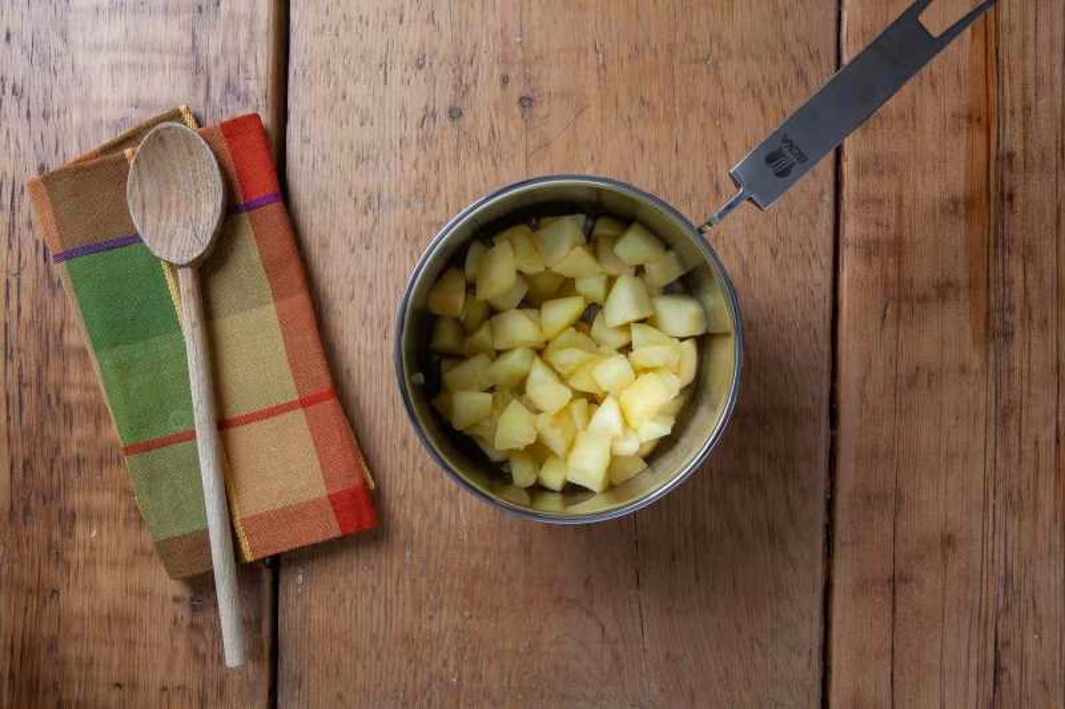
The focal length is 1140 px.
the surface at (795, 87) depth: 24.1 inches
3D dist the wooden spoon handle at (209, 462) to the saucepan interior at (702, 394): 10.0 inches
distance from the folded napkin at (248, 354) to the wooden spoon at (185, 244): 2.6 inches
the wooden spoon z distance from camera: 23.2 inches
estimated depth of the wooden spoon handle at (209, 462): 23.1 inches
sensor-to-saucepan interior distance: 22.3 inches
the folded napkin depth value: 23.7 inches
